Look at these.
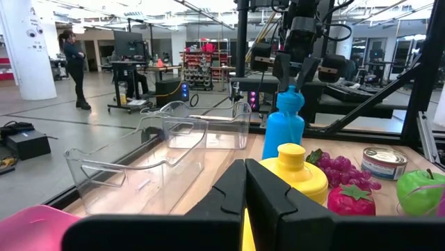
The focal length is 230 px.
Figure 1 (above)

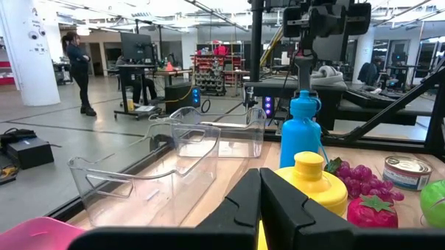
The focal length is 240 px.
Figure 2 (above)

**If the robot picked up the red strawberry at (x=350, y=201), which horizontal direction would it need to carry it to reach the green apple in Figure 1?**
Right.

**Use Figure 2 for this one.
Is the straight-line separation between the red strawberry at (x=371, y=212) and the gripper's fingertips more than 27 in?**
No.

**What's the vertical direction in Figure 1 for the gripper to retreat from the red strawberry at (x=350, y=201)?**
Up.

